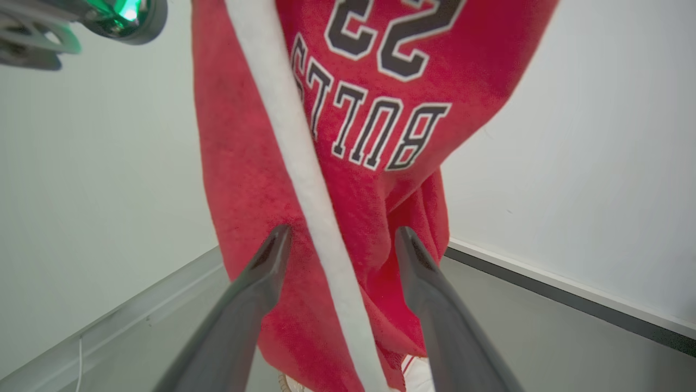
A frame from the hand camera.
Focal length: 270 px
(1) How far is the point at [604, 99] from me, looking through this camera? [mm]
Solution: 378 mm
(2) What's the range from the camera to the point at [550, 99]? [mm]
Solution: 426 mm
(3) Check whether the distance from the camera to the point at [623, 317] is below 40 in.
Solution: yes
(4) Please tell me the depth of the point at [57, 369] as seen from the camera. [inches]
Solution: 21 in
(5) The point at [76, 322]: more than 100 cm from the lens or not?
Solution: no
